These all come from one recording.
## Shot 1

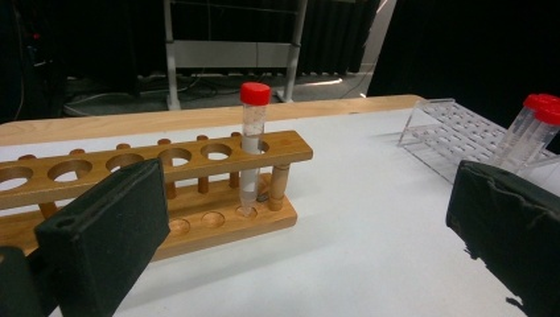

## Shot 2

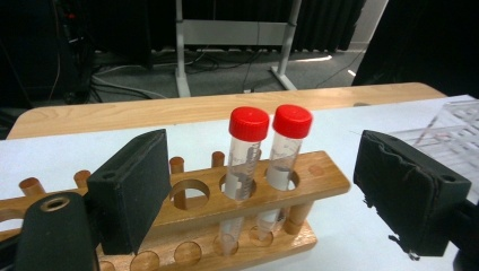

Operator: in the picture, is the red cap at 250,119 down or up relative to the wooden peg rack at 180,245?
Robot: up
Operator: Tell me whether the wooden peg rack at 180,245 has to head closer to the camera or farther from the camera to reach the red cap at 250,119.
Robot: closer
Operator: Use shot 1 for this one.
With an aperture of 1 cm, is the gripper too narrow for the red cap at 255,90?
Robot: yes
